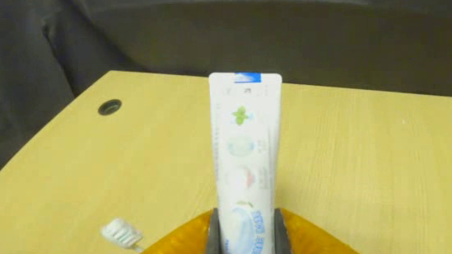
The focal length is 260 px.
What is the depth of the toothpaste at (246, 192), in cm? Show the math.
True size ≈ 2.7 cm
Edge pixels: (216, 192), (274, 192)
Size in the image = 274 - 216 = 58 px
Distance from the camera = focal length * true size / size in the image = 260 * 2.7 / 58 = 12.1 cm
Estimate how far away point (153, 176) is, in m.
0.320
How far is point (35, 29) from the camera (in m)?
0.538
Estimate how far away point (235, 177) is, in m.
0.116
